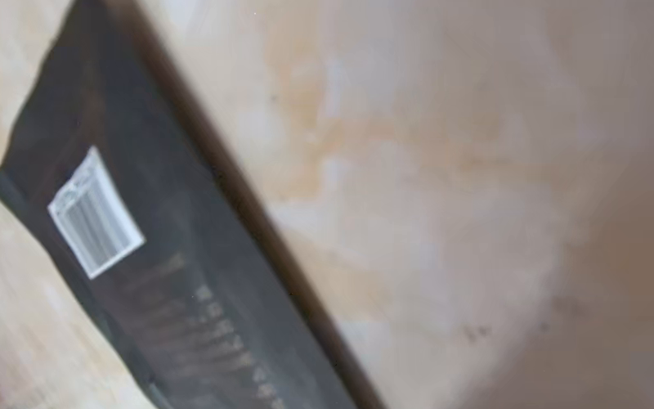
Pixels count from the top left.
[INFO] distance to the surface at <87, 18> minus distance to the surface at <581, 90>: 4.2 centimeters
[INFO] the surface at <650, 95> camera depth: 4.0 centimeters
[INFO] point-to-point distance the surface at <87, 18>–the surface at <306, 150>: 3.9 centimeters
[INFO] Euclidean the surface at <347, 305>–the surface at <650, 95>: 4.8 centimeters
